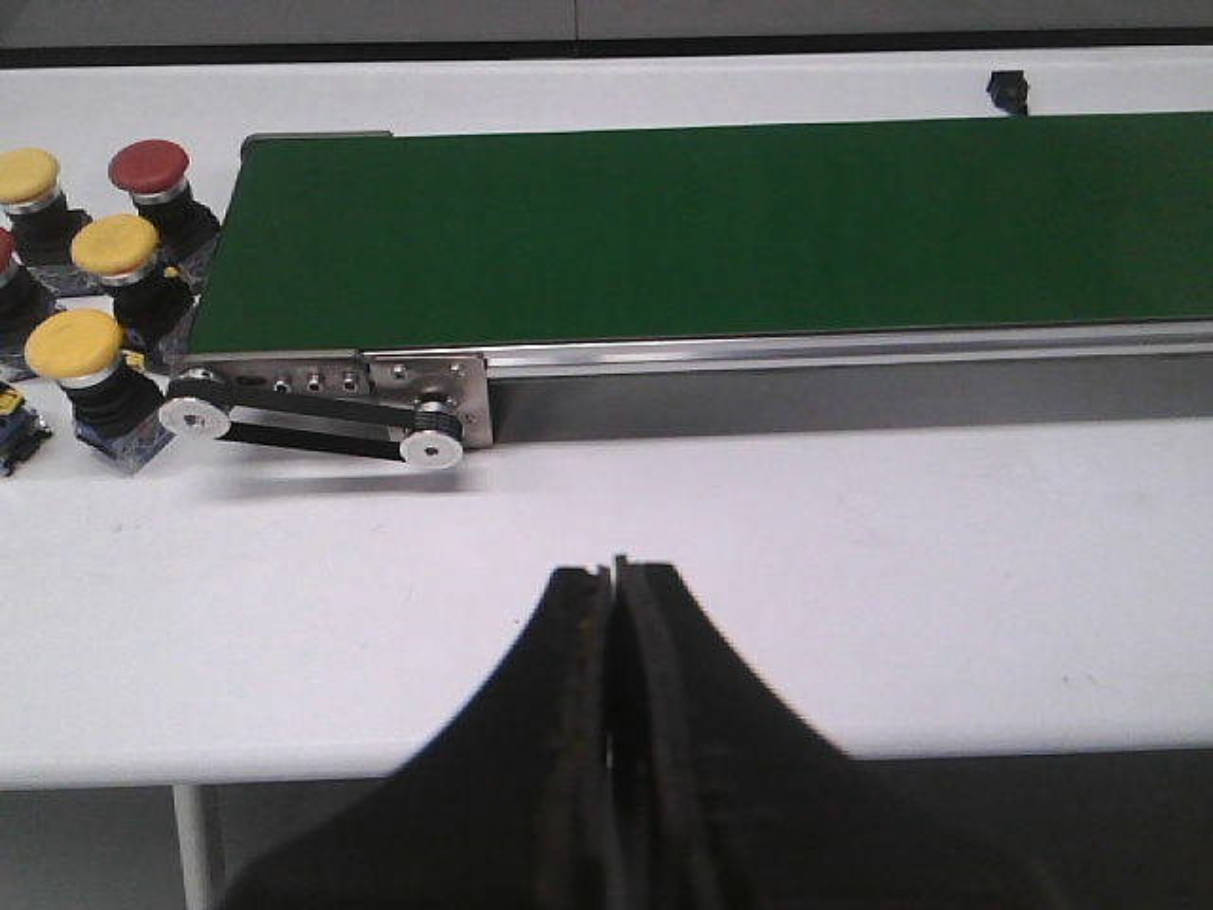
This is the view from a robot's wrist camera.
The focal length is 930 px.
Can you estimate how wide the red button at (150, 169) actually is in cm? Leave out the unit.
3.8
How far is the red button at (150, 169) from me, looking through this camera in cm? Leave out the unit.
46.7
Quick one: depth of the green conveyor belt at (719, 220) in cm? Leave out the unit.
45.0
